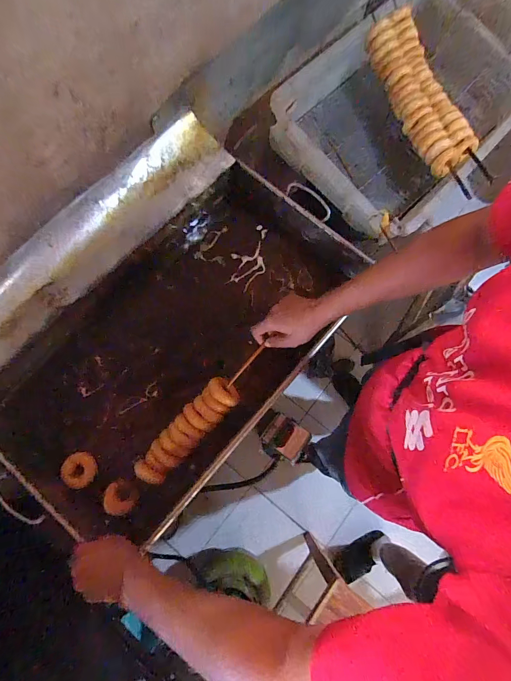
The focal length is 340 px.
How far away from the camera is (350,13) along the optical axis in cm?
108.9

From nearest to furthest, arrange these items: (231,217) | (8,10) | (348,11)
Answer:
(8,10)
(231,217)
(348,11)

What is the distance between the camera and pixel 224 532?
130.5cm

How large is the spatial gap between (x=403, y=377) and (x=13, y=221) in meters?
0.73

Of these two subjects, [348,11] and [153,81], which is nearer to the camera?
[153,81]

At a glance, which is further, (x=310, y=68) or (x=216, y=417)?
(x=310, y=68)

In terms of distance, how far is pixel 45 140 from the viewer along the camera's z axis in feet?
2.03

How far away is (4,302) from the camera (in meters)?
0.70

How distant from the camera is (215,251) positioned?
0.90 meters

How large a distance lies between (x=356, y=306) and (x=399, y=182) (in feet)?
1.73

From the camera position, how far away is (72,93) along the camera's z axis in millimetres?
608

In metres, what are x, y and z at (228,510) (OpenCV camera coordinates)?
(-0.112, 0.704, 1.341)

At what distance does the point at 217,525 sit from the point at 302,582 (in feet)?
1.28

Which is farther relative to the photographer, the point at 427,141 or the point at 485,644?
the point at 427,141

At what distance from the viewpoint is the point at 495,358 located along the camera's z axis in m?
0.30

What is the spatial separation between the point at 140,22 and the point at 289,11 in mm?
470

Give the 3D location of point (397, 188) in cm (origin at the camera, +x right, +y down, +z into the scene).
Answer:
(37.1, -39.0, 91.8)

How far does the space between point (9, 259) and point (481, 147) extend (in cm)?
113.9

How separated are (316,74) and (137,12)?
1.550 feet

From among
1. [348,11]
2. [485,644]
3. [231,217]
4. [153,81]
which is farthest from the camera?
[348,11]

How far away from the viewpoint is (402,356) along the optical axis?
536mm

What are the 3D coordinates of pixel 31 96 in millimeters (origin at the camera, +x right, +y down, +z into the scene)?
(-348, -374, 563)

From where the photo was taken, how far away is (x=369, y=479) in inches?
19.66
